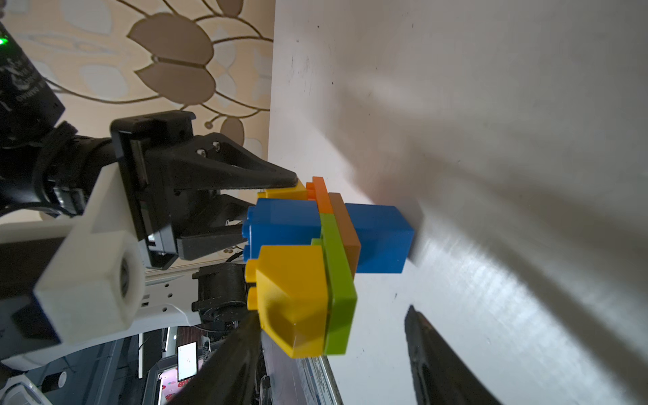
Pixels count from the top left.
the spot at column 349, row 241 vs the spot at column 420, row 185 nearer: The spot at column 349, row 241.
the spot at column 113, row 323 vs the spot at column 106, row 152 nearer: The spot at column 113, row 323.
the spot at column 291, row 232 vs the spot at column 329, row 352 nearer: The spot at column 329, row 352.
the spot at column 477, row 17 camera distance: 4.0in.
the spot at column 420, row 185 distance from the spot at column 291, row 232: 3.1in.
